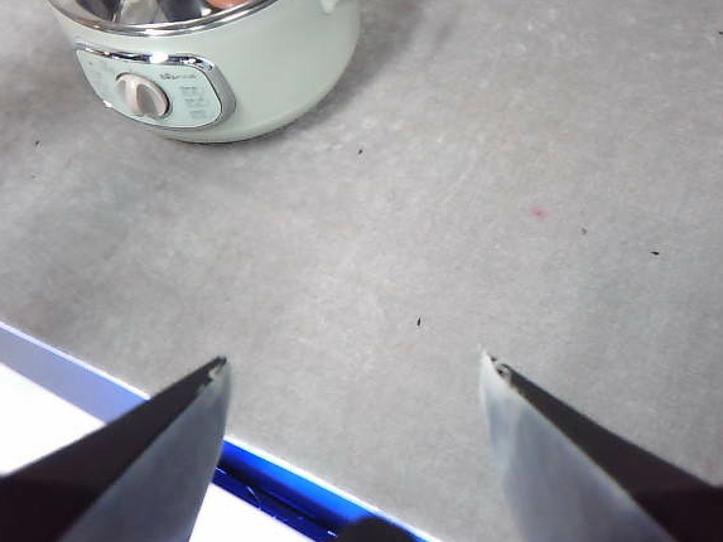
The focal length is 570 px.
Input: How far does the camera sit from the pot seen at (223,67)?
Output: It's about 40.4 cm away.
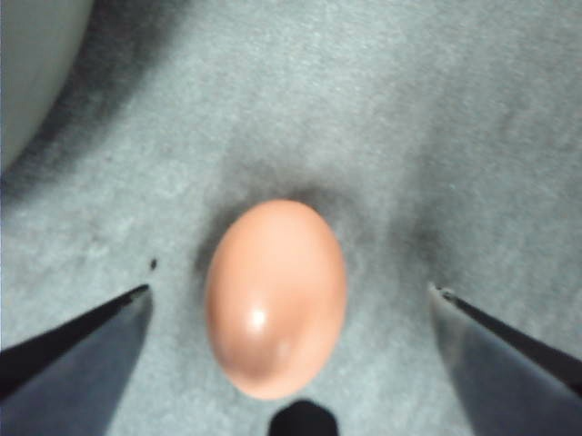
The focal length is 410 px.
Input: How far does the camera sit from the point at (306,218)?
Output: It's about 12.1 cm away.
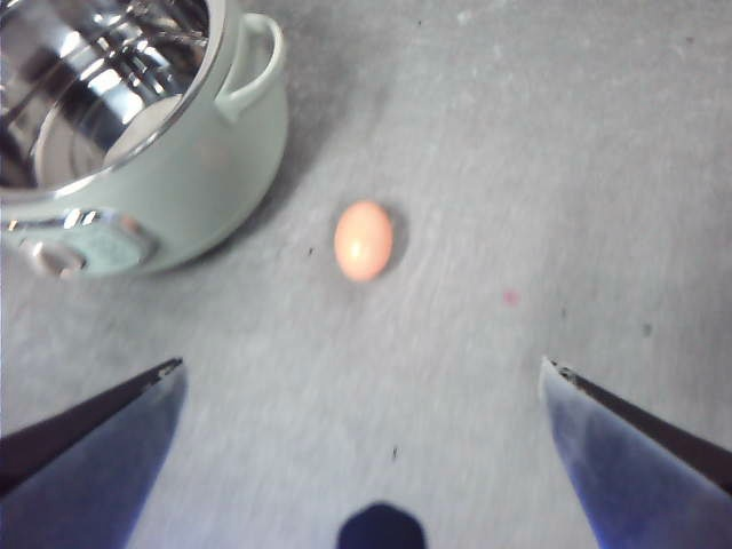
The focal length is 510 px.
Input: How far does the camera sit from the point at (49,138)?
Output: It's about 40.4 cm away.
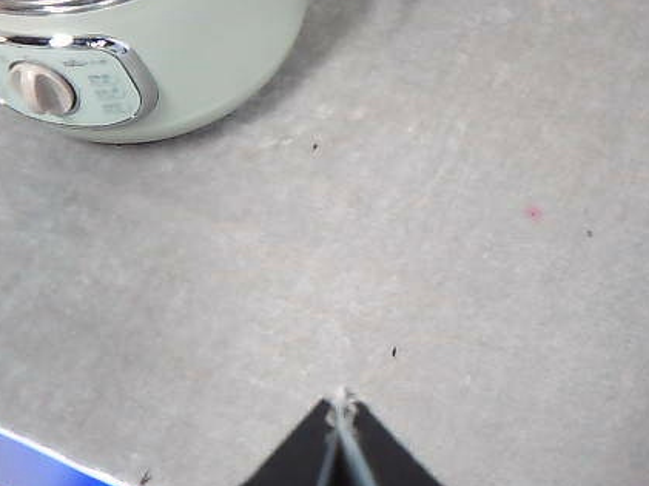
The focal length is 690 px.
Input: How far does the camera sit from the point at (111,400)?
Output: It's about 41.8 cm away.
